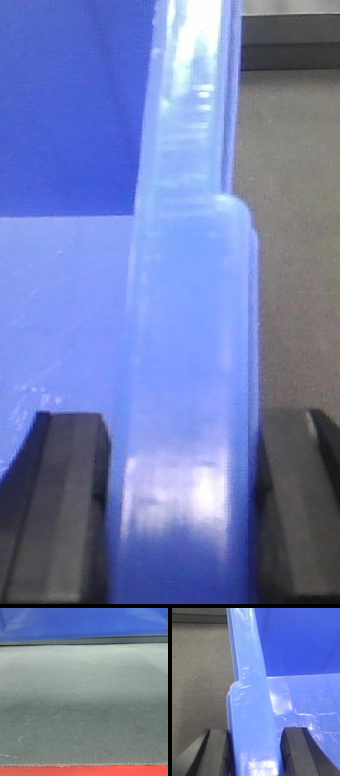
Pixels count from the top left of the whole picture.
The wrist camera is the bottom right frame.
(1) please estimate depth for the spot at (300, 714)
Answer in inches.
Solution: 12.2 inches
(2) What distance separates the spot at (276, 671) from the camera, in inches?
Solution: 12.8 inches
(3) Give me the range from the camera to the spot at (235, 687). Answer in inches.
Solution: 4.5 inches
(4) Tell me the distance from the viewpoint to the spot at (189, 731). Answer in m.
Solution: 0.541 metres
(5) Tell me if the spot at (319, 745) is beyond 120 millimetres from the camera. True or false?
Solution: true
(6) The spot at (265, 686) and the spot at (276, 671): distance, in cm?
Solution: 21.5 centimetres
